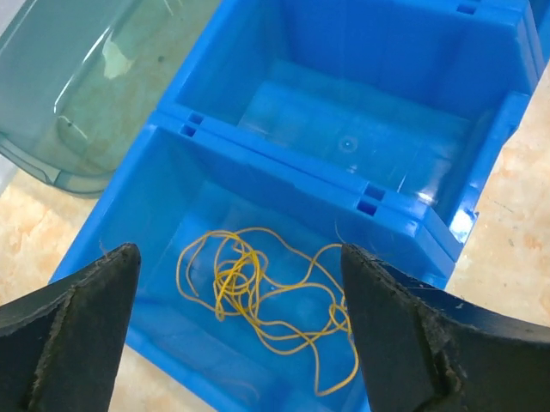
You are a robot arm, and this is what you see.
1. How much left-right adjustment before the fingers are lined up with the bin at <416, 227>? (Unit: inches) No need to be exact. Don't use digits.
right by four inches
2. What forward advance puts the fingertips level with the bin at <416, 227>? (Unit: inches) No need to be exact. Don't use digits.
two inches
